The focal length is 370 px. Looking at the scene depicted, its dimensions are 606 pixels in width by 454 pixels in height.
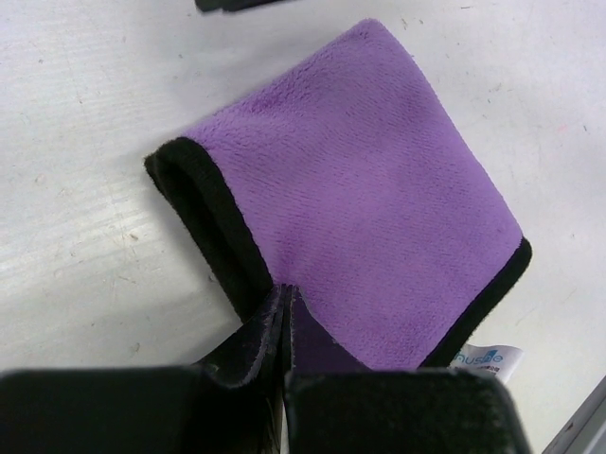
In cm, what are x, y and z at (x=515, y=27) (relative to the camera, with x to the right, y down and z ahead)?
(15.3, -15.0, 27.0)

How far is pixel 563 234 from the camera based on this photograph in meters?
0.258

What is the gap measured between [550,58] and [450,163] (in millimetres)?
178

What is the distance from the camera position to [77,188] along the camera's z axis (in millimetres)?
131

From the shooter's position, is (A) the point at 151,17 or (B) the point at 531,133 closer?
(A) the point at 151,17

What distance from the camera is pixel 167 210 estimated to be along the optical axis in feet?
0.470

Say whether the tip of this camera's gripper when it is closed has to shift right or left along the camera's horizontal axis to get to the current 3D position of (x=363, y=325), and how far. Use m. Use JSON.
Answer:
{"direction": "right", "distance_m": 0.032}

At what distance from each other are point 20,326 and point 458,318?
0.177 m

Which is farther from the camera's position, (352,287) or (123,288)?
(352,287)

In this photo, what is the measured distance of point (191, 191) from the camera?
5.39 inches

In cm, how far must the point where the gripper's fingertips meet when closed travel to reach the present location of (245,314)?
1.9

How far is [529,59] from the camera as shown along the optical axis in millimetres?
272

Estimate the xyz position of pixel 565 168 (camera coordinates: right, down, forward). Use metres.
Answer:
(0.191, -0.046, 0.271)

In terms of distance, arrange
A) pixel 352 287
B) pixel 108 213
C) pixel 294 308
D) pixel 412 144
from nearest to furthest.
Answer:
pixel 294 308, pixel 108 213, pixel 352 287, pixel 412 144

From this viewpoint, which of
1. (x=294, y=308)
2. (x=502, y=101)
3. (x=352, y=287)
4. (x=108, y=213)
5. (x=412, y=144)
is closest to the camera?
(x=294, y=308)

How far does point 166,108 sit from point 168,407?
142 mm

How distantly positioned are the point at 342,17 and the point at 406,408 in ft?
0.692

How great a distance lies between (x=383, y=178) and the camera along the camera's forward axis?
176 mm

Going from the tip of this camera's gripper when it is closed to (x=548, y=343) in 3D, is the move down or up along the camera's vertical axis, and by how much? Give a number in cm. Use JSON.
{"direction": "down", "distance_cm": 4.8}

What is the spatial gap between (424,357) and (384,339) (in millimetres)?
22

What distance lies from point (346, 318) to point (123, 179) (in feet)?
0.344

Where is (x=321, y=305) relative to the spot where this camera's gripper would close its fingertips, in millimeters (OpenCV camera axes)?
(13, 7, 7)

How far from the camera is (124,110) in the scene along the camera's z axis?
0.142 metres

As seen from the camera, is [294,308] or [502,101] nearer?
[294,308]

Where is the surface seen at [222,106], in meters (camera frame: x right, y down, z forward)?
(-0.037, -0.054, 0.160)

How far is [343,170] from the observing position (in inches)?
6.59

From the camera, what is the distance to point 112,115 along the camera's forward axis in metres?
0.139
